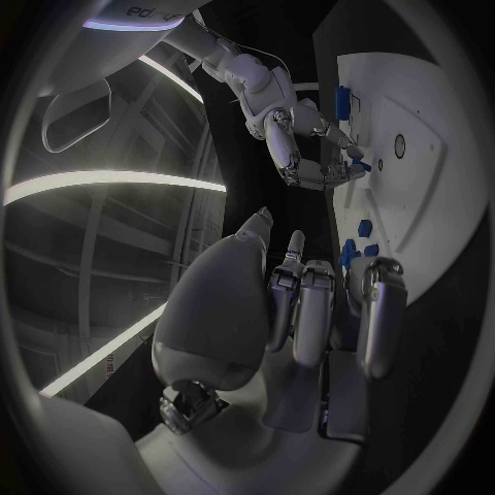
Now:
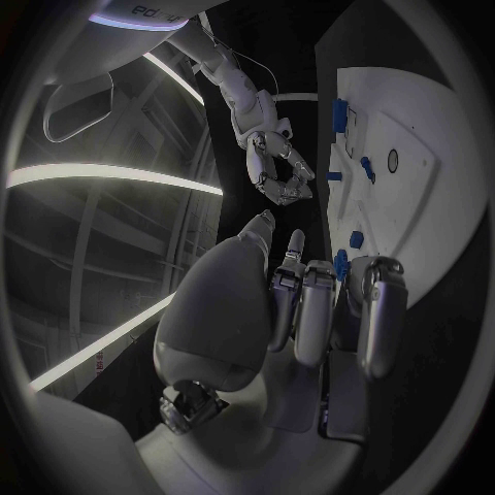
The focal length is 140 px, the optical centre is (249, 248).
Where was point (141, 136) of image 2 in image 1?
[142, 139]
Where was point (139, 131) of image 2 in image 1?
[140, 134]
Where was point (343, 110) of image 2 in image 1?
[346, 97]
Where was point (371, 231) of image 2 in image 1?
[380, 219]
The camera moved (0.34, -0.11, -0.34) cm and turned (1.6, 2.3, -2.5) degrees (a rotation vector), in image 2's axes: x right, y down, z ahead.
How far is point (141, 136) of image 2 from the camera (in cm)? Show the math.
In image 1: (142, 139)
Lens distortion: too large to triangulate
Estimated depth ≈ 175.6 cm
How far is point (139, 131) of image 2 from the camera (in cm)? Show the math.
In image 1: (140, 134)
Lens distortion: too large to triangulate
Estimated depth ≈ 168.6 cm
